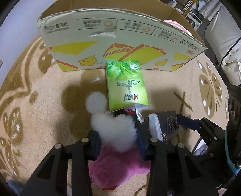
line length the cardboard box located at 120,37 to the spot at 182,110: 189 millimeters
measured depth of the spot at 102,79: 148 millimeters
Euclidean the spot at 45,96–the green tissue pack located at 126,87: 130 millimeters
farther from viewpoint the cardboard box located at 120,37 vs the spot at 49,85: The spot at 49,85
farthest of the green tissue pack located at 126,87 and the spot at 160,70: The spot at 160,70
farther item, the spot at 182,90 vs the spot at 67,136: The spot at 182,90
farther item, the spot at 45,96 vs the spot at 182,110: The spot at 182,110
